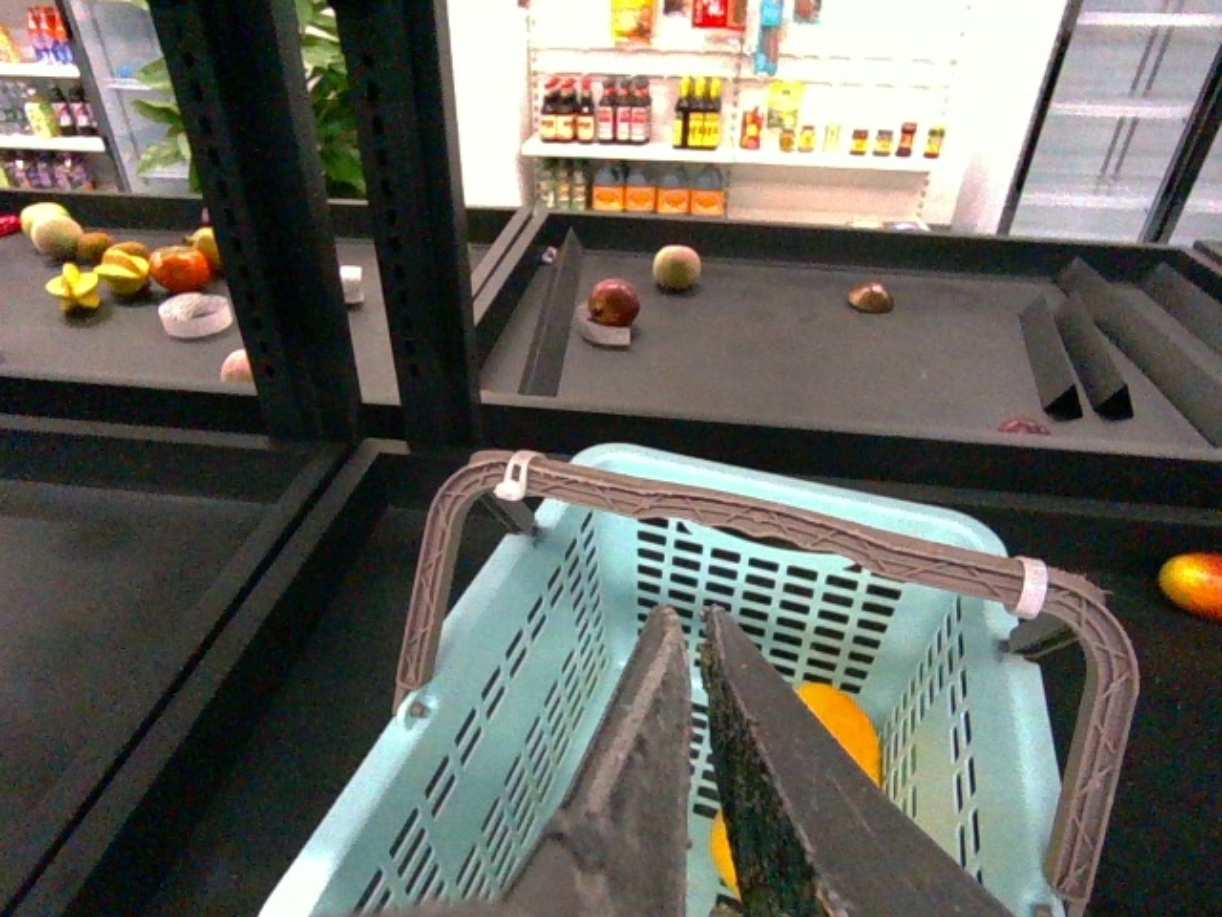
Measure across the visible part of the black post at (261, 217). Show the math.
Physical span: about 10.0 cm
Opposite edges: (215, 230), (326, 199)
Span in the image = sqrt((326 - 215)^2 + (230 - 199)^2) = 115 px
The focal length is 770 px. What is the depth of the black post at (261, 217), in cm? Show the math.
Distance from the camera = focal length * physical span / span in the image = 770 * 10.0 / 115 = 67.0 cm
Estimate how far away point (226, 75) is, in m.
0.617
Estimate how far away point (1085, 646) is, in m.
0.274
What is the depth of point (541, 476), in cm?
32.9
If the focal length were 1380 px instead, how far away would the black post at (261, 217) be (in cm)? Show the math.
Distance from the camera = focal length * physical span / span in the image = 1380 * 10.0 / 115 = 120.0 cm
